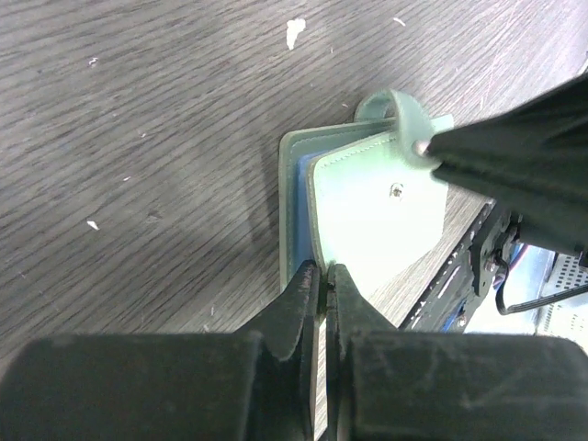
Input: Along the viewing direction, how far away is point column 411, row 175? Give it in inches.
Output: About 6.5 inches.
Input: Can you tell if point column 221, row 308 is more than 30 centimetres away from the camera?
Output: no
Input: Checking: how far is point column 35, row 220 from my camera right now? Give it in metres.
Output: Close to 0.089 metres.
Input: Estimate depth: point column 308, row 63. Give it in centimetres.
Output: Its depth is about 13.5 centimetres.
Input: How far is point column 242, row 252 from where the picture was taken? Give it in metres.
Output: Roughly 0.136 metres.
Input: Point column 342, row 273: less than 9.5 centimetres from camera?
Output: no
